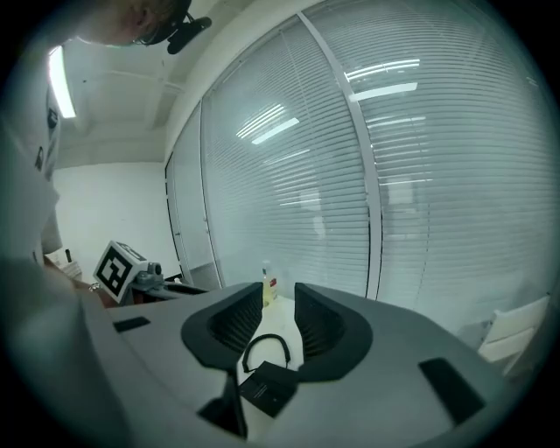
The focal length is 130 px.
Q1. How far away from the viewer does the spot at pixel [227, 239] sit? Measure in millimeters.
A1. approximately 854mm

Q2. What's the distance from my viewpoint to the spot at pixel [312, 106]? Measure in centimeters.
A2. approximately 40.3cm

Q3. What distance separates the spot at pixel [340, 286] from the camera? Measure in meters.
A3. approximately 0.463m

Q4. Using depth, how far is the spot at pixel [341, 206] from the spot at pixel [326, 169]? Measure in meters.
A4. approximately 0.138m

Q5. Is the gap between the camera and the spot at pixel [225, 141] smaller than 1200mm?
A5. yes

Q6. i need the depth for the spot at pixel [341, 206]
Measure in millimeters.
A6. approximately 423mm

